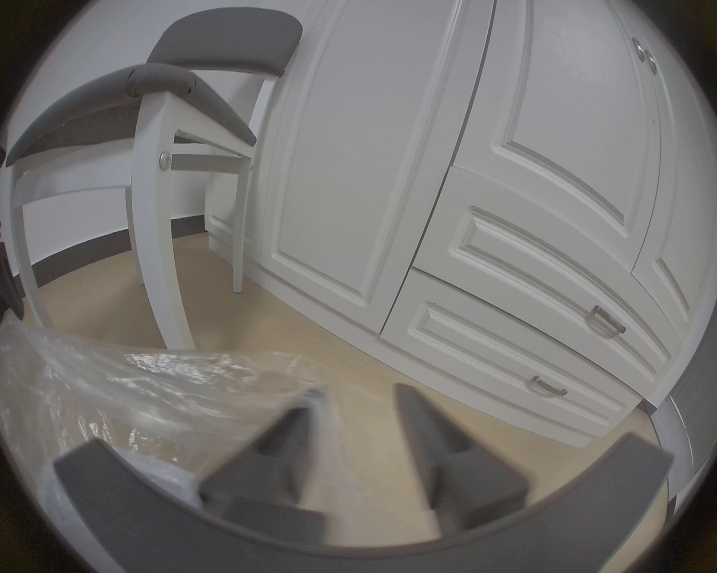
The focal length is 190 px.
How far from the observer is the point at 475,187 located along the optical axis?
0.825 ft

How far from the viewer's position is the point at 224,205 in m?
0.539

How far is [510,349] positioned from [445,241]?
0.816 ft

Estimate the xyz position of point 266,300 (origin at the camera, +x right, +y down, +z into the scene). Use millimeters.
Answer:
(-277, 38, 550)

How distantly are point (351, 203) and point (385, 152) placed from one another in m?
0.114

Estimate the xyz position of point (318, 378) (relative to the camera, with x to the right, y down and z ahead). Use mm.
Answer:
(-84, 192, 383)

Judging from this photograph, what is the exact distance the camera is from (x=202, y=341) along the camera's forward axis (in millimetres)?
355

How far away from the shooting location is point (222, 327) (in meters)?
0.410

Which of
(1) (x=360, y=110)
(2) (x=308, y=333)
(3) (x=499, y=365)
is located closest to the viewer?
(1) (x=360, y=110)

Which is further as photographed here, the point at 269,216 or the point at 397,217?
the point at 269,216

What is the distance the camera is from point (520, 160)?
0.208m

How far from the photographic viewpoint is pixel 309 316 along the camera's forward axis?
1.738 feet

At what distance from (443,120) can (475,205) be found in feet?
0.492

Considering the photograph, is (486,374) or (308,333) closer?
(486,374)

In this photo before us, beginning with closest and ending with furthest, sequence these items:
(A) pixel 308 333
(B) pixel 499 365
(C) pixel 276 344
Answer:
(B) pixel 499 365 < (C) pixel 276 344 < (A) pixel 308 333

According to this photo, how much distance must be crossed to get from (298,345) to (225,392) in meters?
0.211

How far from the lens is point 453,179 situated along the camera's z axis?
0.862 feet

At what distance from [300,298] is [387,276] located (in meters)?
0.263

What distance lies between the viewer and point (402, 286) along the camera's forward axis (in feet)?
1.210

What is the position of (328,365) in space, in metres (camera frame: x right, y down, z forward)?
(-0.069, 0.178, 0.422)

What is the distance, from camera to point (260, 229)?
49.3 centimetres

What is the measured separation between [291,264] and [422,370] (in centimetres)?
41.7

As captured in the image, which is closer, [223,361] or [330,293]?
[223,361]
